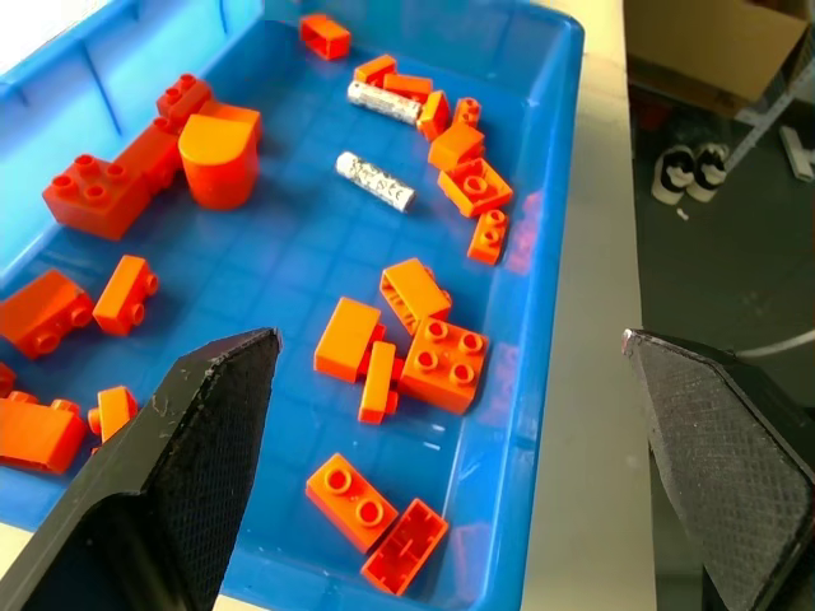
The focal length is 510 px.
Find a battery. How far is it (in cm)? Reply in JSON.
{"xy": [358, 171], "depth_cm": 26.0}
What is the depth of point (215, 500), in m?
0.069
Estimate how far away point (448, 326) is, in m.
0.210
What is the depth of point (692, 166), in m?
1.381
